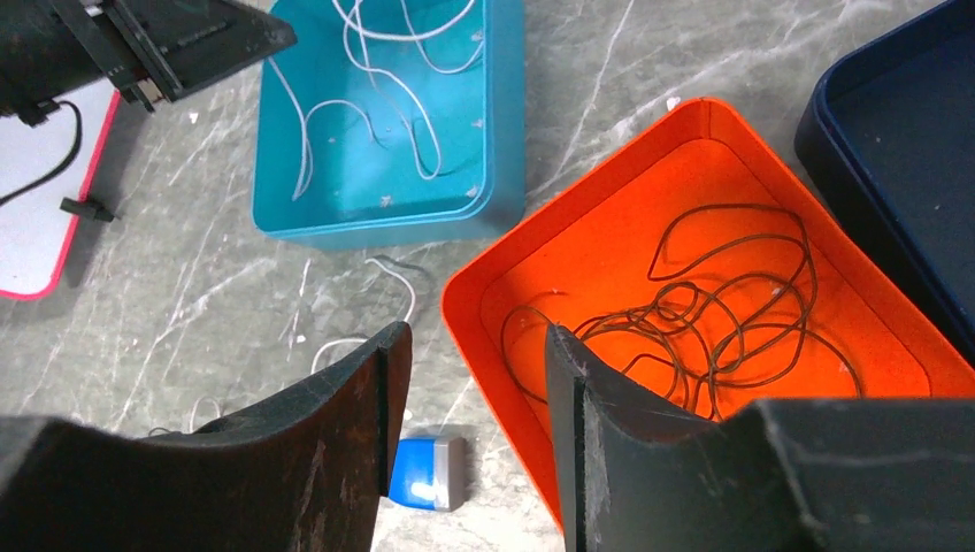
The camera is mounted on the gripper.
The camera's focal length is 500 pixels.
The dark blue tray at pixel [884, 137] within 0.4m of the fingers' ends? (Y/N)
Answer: Y
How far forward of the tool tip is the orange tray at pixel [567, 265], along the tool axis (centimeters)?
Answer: 12.4cm
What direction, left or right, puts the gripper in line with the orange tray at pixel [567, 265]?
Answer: right
